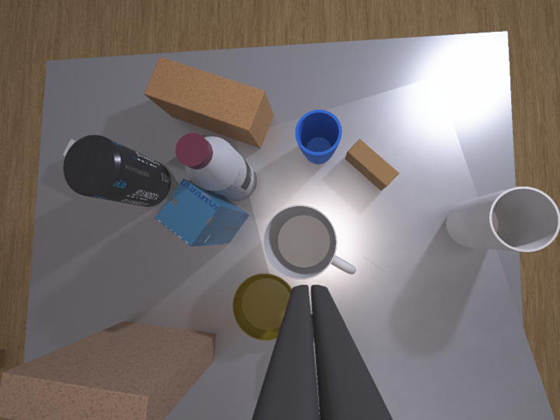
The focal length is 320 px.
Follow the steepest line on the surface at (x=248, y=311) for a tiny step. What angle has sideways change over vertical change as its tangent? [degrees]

89 deg.

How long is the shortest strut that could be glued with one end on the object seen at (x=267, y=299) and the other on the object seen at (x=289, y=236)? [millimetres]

17mm.

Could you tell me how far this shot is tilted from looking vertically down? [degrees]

9 deg.

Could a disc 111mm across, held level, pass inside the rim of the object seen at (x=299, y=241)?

No.

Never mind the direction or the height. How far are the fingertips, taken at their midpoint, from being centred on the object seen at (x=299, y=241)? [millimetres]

22mm.

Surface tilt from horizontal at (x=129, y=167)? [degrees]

90 deg.

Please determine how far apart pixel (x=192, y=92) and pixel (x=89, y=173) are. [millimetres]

144mm.

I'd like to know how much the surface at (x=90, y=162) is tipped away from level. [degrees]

0 deg.

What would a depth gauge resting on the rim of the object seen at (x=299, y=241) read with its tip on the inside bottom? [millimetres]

89mm.

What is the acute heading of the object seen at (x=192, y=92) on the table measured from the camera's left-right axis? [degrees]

21 deg.

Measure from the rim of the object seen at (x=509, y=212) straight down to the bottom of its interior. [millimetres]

97mm.

